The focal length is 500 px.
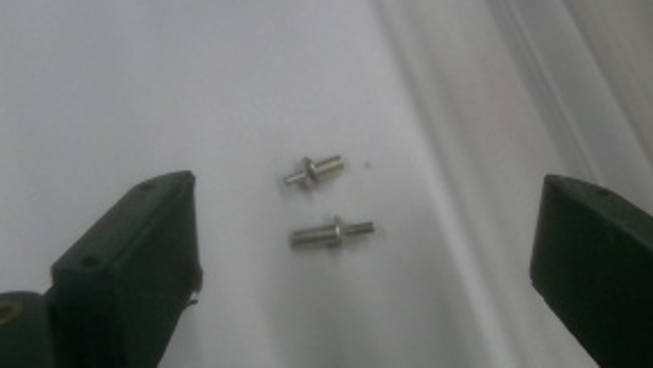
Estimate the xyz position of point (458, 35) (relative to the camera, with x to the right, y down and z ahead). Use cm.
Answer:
(4.1, -4.6, 15.1)

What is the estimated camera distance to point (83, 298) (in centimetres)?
6.4

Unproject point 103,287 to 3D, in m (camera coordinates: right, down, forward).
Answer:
(-0.029, 0.013, 0.064)

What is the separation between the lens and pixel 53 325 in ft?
0.208

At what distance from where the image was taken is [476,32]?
152mm

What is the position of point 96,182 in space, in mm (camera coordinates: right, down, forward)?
(-63, 0, 134)

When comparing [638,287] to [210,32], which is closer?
[638,287]

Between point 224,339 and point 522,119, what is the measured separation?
10.4 centimetres

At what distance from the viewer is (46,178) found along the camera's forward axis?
0.133 m

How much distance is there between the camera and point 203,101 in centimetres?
14.1

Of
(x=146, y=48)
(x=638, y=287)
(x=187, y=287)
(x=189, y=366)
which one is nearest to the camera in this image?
(x=638, y=287)

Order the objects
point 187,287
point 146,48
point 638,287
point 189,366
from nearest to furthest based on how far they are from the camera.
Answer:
point 638,287 → point 187,287 → point 189,366 → point 146,48

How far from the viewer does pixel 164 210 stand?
8.1 cm

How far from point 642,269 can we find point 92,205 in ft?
0.408

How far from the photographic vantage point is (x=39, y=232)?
0.425ft

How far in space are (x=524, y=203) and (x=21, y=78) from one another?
0.148 metres

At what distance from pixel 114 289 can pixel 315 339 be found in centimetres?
7.2

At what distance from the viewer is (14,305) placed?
64mm

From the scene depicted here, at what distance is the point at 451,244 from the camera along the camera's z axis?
0.443 ft

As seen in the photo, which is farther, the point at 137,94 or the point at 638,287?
the point at 137,94

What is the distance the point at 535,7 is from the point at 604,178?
0.188 ft

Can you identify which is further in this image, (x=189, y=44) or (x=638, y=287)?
(x=189, y=44)

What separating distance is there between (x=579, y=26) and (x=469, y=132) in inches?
2.07
